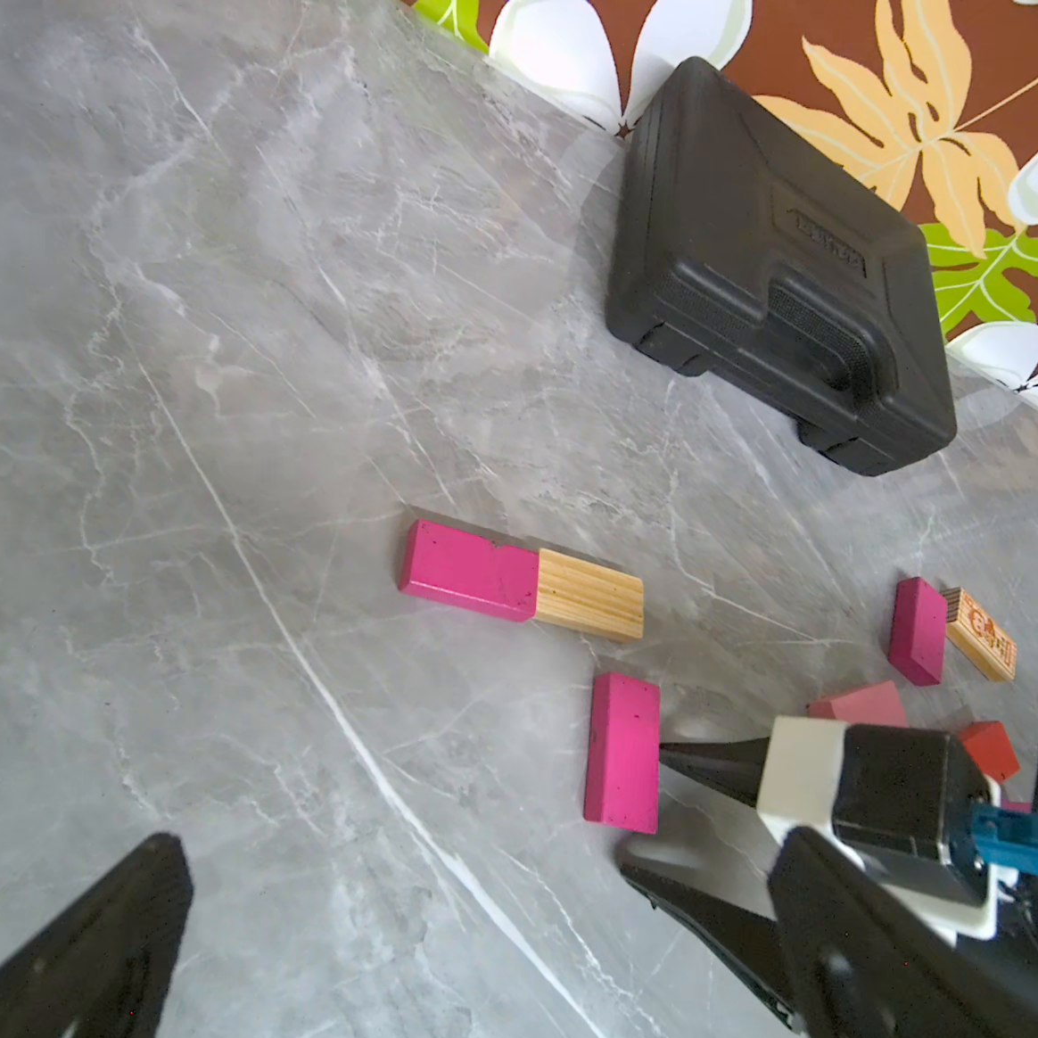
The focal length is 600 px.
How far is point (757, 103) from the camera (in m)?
0.396
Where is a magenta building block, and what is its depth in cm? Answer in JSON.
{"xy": [918, 614], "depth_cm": 38.4}
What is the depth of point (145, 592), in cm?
21.9
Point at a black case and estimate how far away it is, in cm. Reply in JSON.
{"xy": [770, 284], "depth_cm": 34.6}
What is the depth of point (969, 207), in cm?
47.4
